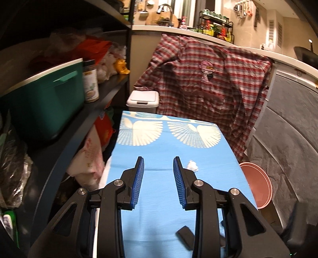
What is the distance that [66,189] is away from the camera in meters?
0.31

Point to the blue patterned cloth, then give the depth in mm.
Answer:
(159, 143), 466 mm

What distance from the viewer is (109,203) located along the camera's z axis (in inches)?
2.22

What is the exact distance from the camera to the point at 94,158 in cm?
44.3

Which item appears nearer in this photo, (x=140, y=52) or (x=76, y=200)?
(x=76, y=200)

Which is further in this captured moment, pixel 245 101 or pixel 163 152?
pixel 245 101

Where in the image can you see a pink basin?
[258,186]

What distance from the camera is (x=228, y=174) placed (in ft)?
1.16

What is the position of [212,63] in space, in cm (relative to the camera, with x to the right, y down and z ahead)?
(33.0, -41.0, 63.3)

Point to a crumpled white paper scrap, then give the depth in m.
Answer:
[192,165], 0.356 m

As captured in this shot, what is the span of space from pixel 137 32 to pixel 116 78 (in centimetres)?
37.1

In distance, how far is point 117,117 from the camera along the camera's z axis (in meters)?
0.91

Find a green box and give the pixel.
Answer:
[46,103]

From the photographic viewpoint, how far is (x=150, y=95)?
783 mm

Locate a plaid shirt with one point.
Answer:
(209, 79)

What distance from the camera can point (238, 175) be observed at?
13.65 inches

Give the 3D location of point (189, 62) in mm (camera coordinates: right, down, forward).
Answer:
(196, -434, 702)

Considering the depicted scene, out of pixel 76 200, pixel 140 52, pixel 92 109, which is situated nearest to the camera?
pixel 76 200

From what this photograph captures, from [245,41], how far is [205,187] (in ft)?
4.63

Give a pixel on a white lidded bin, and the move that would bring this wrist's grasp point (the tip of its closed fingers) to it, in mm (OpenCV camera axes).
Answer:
(143, 100), offset (-95, -206, 580)

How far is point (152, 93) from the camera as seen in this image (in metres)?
0.81

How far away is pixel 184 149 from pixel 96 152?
0.36 meters

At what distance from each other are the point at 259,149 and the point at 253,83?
0.36m
